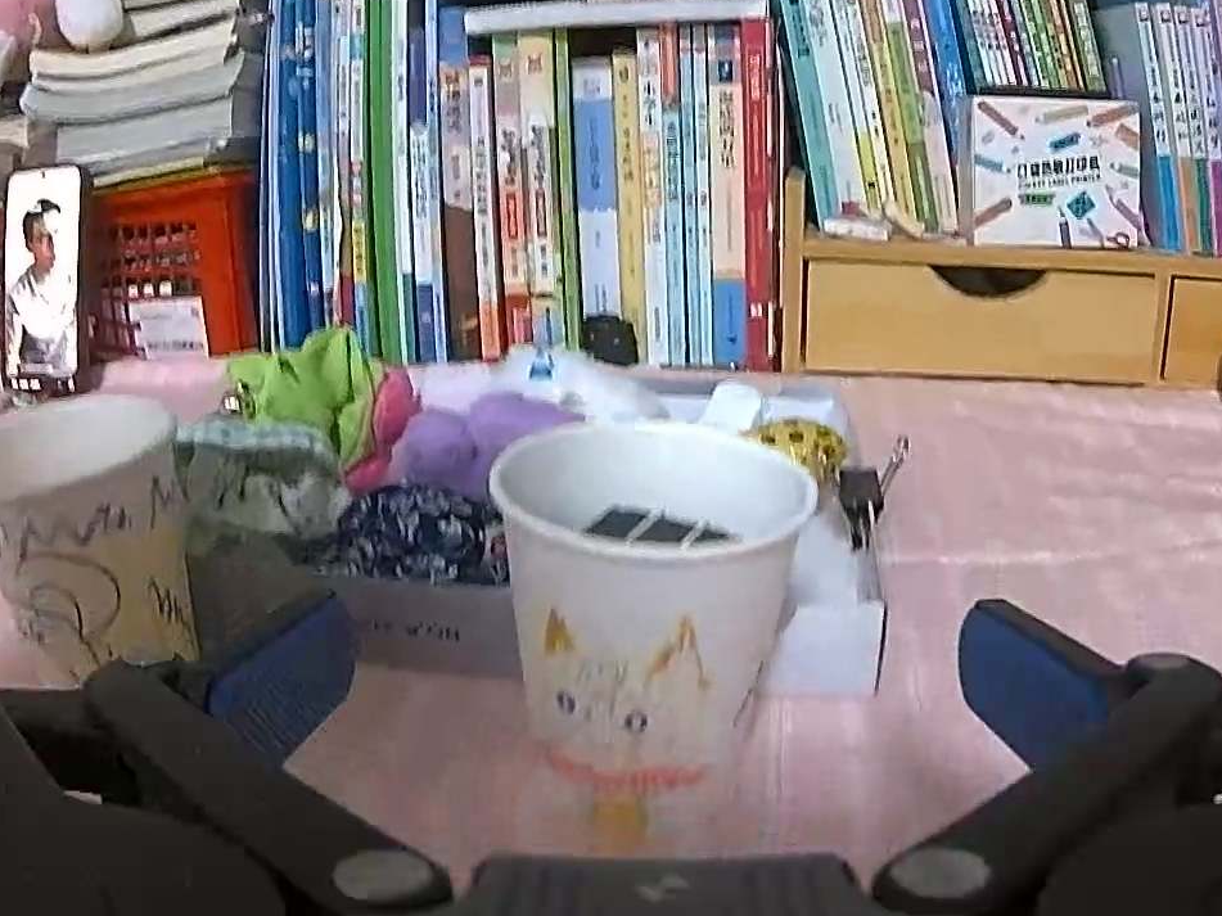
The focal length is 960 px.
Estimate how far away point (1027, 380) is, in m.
0.584
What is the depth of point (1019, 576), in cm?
34.9
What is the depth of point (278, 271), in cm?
63.5
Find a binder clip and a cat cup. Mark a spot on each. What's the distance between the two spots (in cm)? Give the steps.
Binder clip: at (864, 496), depth ≈ 34.6 cm
Cat cup: at (645, 618), depth ≈ 19.9 cm
Gap in the image plane ≈ 7.7 cm
Depth gap = 34.6 − 19.9 = 14.7 cm
Distance = √(gap in the image plane² + depth gap²) = √(7.7² + 14.7²) = 16.6 cm
